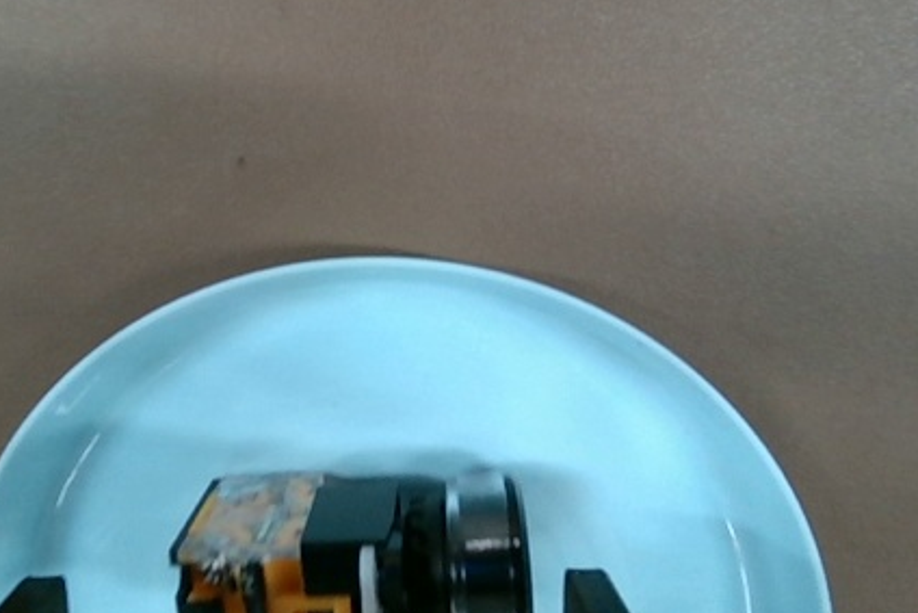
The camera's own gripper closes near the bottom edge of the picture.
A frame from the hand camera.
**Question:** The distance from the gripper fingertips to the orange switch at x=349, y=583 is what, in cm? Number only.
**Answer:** 1.5

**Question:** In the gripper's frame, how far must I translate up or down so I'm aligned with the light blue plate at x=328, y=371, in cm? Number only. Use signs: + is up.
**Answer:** 3.9

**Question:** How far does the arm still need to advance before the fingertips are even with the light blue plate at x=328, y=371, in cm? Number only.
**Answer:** 2.1

